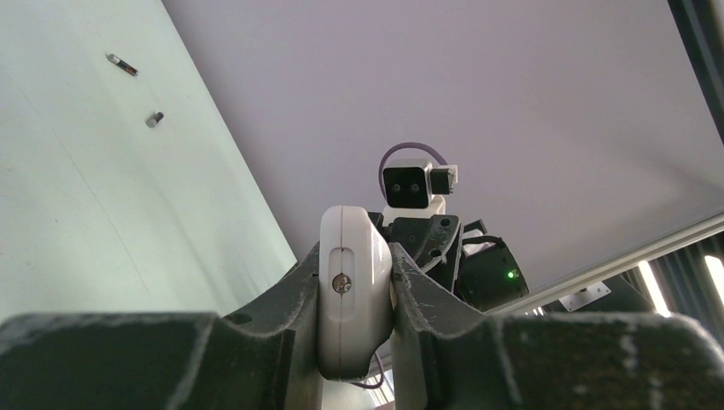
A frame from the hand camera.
> Report the depth value at the point at (20,125). (Unit: cm) Reply in plain English.
About 32.8 centimeters.
> Report the depth value at the point at (559,162). (Unit: cm) Reply in plain English.
About 78.2 centimeters.
> Report the depth value at the point at (311,31). (Unit: cm) Reply in plain English.
About 78.7 centimeters.
> Report the depth value at the point at (85,176). (Unit: cm) Reply in plain English.
About 37.1 centimeters.
> Report the depth value at the point at (651,38). (Unit: cm) Reply in plain English.
About 73.6 centimeters.
> Report the depth value at the point at (397,72). (Unit: cm) Reply in plain English.
About 78.4 centimeters.
